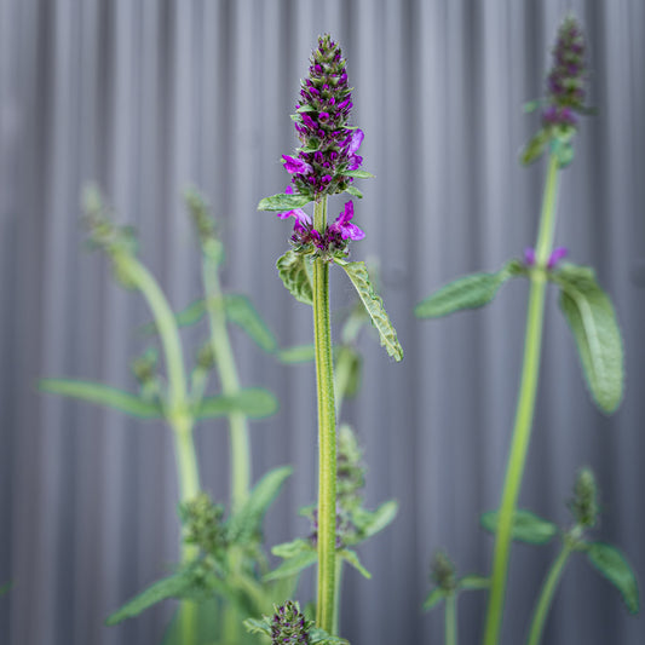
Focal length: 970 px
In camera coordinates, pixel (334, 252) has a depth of 11.9 inches.
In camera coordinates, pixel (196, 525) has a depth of 16.2 inches.
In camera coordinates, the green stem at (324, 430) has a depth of 11.9 inches.
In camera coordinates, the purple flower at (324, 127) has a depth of 11.9 inches.
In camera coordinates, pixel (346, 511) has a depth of 14.8 inches.
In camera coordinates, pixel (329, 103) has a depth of 11.9 inches.
